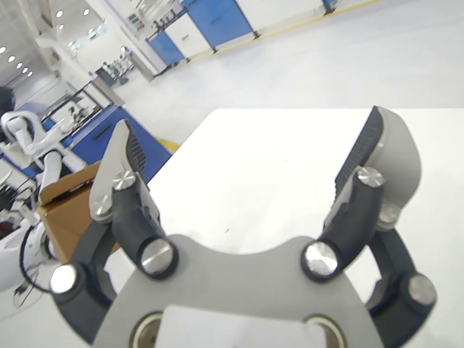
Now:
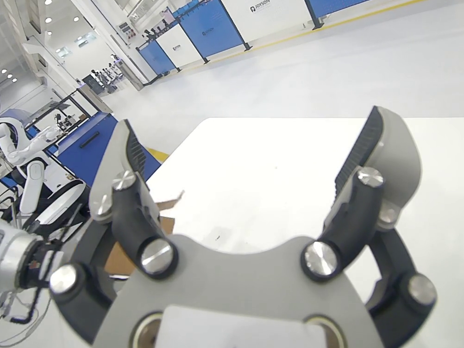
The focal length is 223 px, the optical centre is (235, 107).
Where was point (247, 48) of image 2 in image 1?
[256, 36]
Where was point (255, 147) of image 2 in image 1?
[262, 139]
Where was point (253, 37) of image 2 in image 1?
[262, 25]
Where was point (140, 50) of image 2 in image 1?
[149, 41]
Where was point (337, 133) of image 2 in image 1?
[346, 125]
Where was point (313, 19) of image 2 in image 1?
[324, 4]
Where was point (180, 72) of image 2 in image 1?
[190, 62]
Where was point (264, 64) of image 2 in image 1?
[274, 52]
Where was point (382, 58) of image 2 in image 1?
[397, 44]
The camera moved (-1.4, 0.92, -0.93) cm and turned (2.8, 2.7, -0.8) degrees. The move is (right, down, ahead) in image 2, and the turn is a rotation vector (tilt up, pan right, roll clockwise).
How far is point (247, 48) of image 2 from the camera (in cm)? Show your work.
Same point in image 1: (256, 36)
Lens distortion: small
Without the rotation = (256, 36) rotated by (-2.8, -2.7, 0.8) degrees = (246, 48)
Parallax in x = 246 - 247 = -1 px, too small to triangulate
Estimated depth ≈ 418.4 cm
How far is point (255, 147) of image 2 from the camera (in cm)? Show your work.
Same point in image 1: (262, 139)
Lens distortion: small
Without the rotation = (262, 139) rotated by (-2.8, -2.7, 0.8) degrees = (251, 150)
Parallax in x = 251 - 255 = -4 px, too small to triangulate
Estimated depth ≈ 66.8 cm
